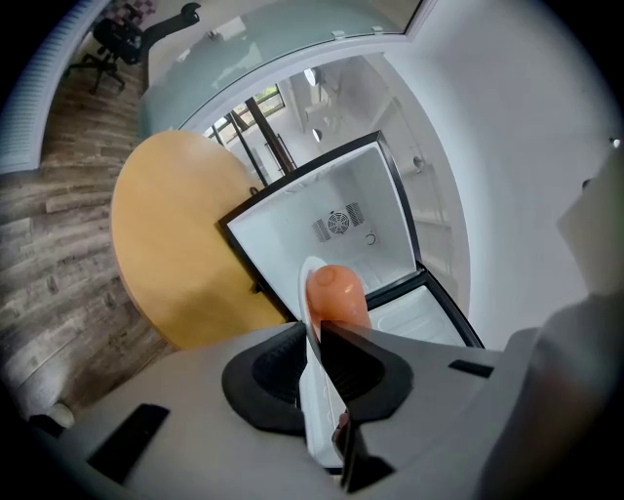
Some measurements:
The picture puts the point at <370, 218> at a depth of fifty-four centimetres.
From where the picture was taken, the point at <409, 232> is about thirty-five centimetres away.
The range from the camera to the point at <313, 171> is thirty-one centimetres.
The distance between the lens and the point at <342, 246> is fifty-nine centimetres.
